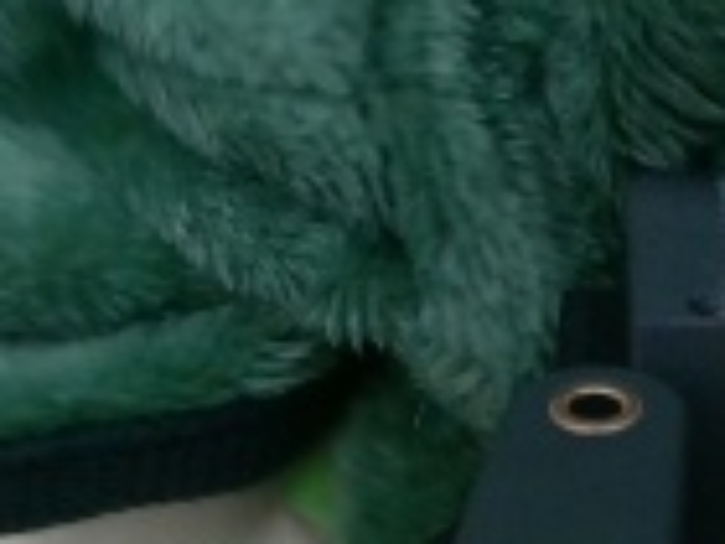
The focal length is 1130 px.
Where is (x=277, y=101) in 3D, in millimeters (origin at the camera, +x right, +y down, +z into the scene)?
(-7, -15, 100)

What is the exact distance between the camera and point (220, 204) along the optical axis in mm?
104

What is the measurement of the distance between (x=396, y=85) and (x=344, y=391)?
0.032 m

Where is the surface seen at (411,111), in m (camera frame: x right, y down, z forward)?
(0.004, -0.014, 0.098)

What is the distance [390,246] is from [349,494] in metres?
0.024

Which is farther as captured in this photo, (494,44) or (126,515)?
(126,515)

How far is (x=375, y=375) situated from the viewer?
0.113 meters

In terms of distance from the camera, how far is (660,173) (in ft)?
0.308

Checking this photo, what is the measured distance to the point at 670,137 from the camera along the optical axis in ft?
0.305

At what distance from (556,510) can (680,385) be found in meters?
0.018

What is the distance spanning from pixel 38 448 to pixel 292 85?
36 mm

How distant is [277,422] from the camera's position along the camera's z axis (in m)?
0.106

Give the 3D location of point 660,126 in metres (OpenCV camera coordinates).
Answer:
(0.025, -0.012, 0.092)

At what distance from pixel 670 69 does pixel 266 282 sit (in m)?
0.039

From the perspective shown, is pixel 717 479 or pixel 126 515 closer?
pixel 717 479

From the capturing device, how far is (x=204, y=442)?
0.341ft

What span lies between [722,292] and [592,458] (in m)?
0.018

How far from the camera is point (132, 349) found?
4.13 inches

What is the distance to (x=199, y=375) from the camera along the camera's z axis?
0.103 metres

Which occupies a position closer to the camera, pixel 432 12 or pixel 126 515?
pixel 432 12

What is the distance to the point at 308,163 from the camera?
10.0cm
